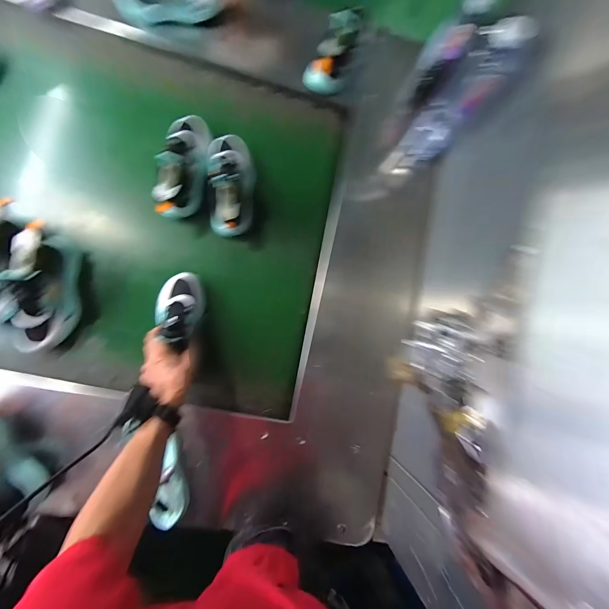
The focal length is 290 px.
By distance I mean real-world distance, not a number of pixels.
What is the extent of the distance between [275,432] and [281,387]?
0.095 metres

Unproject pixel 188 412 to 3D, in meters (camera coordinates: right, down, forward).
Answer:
(-0.248, 0.231, 0.615)

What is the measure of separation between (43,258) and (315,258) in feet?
1.772

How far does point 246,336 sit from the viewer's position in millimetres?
651

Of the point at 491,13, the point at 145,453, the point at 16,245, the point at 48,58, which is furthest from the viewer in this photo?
the point at 48,58

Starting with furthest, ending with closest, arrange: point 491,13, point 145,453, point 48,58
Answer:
1. point 48,58
2. point 491,13
3. point 145,453

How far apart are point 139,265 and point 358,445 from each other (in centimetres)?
63.1

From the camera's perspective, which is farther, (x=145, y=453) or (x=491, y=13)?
(x=491, y=13)

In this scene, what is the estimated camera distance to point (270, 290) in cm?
66.7

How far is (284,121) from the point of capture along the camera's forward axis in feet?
2.296

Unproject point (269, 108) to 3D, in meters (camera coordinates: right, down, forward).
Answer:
(-0.088, -0.486, 0.712)

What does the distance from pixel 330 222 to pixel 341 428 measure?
0.483m

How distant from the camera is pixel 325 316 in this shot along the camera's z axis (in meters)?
0.670

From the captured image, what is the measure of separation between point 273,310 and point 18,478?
55.7 centimetres

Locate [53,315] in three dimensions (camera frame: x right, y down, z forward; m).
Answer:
(-0.499, 0.022, 0.570)

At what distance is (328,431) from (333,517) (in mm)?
234

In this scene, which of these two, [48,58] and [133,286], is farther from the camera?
[48,58]

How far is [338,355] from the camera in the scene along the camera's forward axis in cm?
67.9

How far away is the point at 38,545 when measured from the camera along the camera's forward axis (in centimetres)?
39.8

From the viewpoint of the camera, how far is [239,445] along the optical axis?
622 millimetres

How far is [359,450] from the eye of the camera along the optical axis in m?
0.656

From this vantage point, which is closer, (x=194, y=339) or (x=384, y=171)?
(x=194, y=339)

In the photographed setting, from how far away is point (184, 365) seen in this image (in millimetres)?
595
